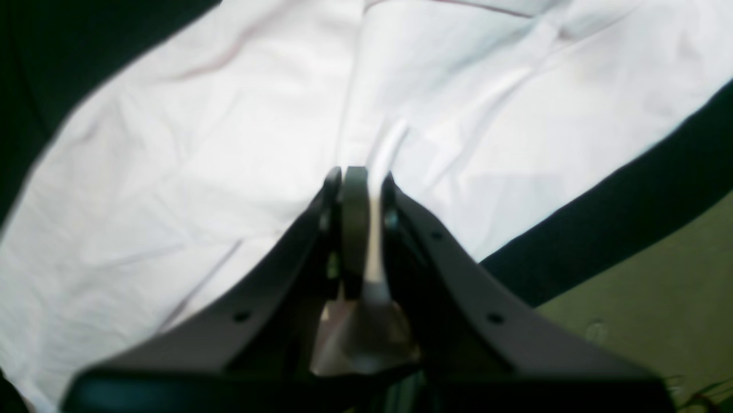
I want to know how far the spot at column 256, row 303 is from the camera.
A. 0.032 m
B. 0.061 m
B.
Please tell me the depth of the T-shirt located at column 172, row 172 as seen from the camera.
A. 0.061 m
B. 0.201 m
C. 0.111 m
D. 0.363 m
B.
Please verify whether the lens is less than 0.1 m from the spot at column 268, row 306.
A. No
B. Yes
B.
